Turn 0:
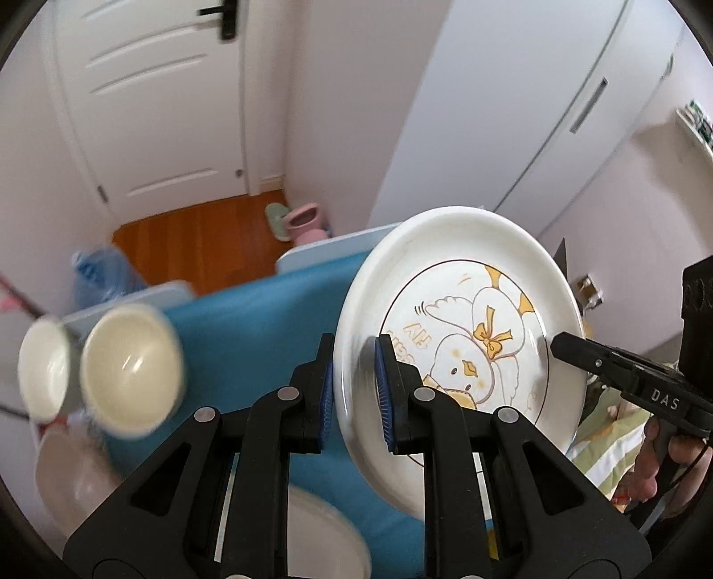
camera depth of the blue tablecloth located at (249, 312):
331 millimetres
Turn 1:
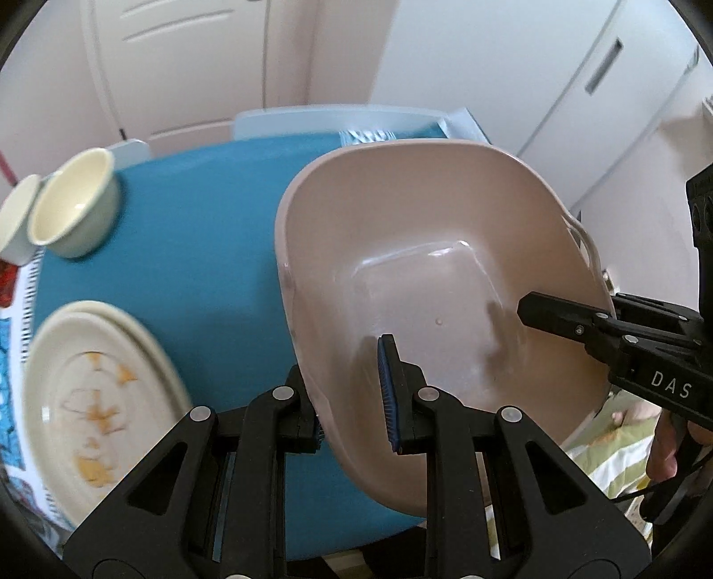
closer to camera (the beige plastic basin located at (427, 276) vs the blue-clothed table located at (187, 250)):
The beige plastic basin
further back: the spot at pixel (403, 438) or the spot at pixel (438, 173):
The spot at pixel (438, 173)
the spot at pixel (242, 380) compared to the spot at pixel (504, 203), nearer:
The spot at pixel (504, 203)
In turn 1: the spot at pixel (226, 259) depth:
246 millimetres
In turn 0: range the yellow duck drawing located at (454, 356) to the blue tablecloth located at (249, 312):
262 millimetres
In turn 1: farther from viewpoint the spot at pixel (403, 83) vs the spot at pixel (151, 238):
The spot at pixel (403, 83)
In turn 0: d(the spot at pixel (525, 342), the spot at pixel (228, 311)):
326 millimetres
